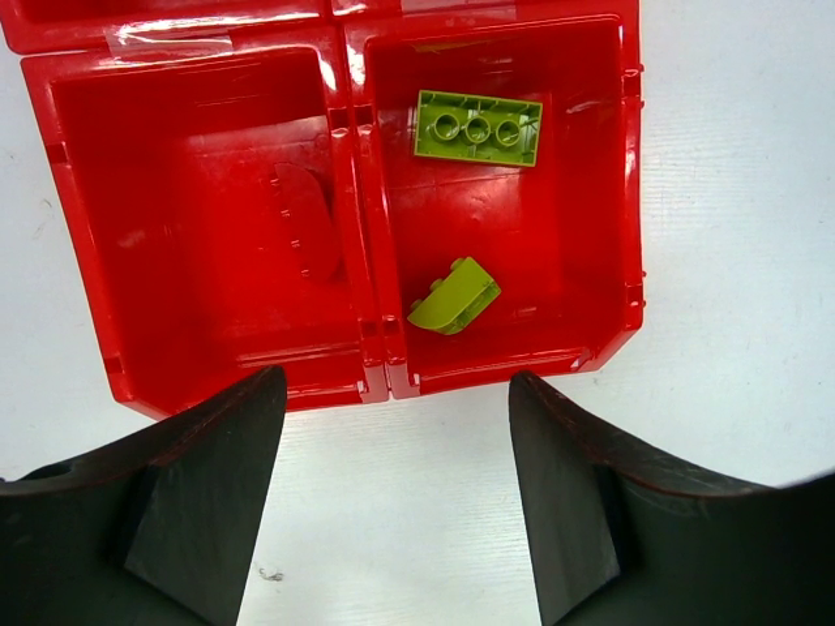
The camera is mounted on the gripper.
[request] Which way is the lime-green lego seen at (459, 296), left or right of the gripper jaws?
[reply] right
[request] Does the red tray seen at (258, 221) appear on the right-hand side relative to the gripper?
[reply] no
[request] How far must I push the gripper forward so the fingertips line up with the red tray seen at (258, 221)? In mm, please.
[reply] 139 mm
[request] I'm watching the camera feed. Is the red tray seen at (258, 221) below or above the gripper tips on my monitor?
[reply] above
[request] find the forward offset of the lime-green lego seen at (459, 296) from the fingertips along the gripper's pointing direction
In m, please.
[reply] 0.097 m
